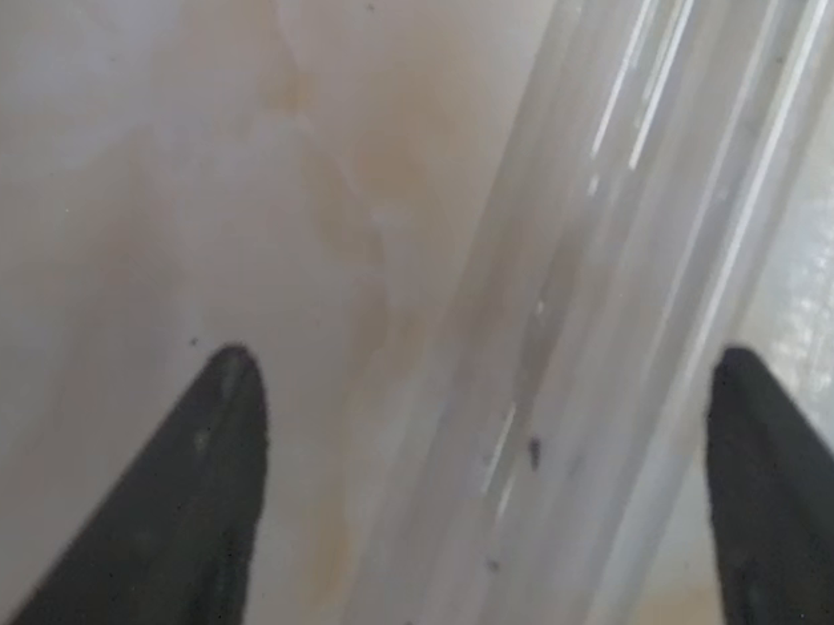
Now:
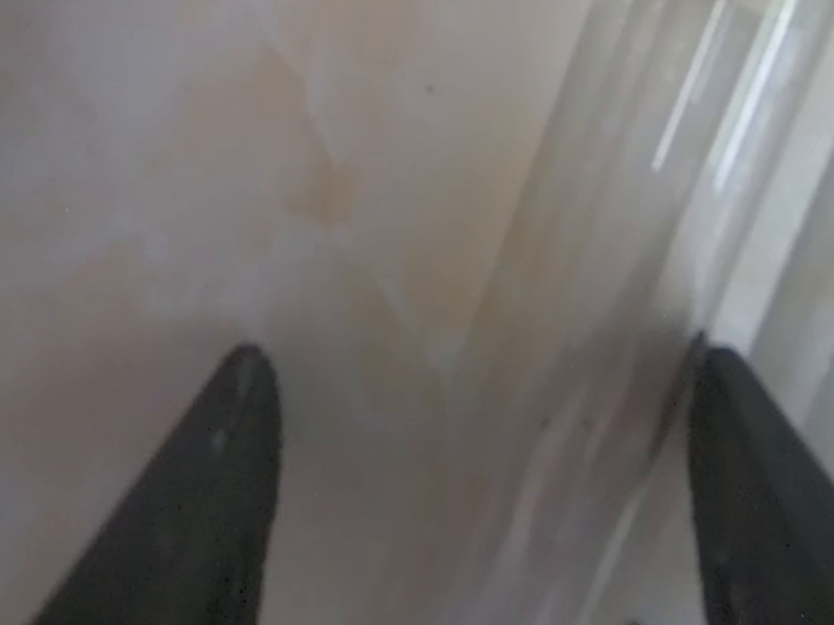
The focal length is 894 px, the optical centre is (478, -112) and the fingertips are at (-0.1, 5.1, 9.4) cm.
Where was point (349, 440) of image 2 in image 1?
[310, 286]
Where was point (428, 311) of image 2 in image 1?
[372, 182]
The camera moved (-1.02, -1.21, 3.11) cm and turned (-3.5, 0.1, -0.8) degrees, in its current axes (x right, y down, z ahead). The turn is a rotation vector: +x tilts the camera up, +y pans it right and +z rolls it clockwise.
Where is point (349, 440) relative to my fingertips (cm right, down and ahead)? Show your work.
Same point in image 1: (310, 286)
Lens distortion: small
Without the rotation = (310, 286) rotated by (3.5, -0.1, 0.8) degrees = (308, 220)
Shift in y = 220 - 440 = -220 px
Pixels from centre = 220 - (-112) = 332 px
Depth = (focal length * move down - pixels from centre * move ahead) / shift = (894 * (-1.21) - 332 * 3.11) / (-220) = (-1081.74 - 1032.52) / (-220) = -2114.26 / (-220) = 9.6 cm
Right of the camera ~ -1.4 cm
Down from the camera ~ 5.5 cm
From the fingertips = (right, down, depth) - fingertips = (-1.4, 5.5, 9.6) - (-0.1, 5.1, 9.4) = (-1.3, 0.4, 0.2) cm
Between the fingers? yes
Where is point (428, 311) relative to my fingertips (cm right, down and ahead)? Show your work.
Same point in image 1: (372, 182)
Lens distortion: small
Without the rotation = (372, 182) rotated by (3.5, -0.1, 0.8) degrees = (369, 121)
Shift in y = 121 - 311 = -190 px
Pixels from centre = 121 - (-112) = 233 px
Depth = (focal length * move down - pixels from centre * move ahead) / shift = (894 * (-1.21) - 233 * 3.11) / (-190) = (-1081.74 - 724.63) / (-190) = -1806.37 / (-190) = 9.5 cm
Right of the camera ~ -0.5 cm
Down from the camera ~ 4.2 cm
From the fingertips = (right, down, depth) - fingertips = (-0.5, 4.2, 9.5) - (-0.1, 5.1, 9.4) = (-0.4, -0.9, 0.1) cm
Between the fingers? yes
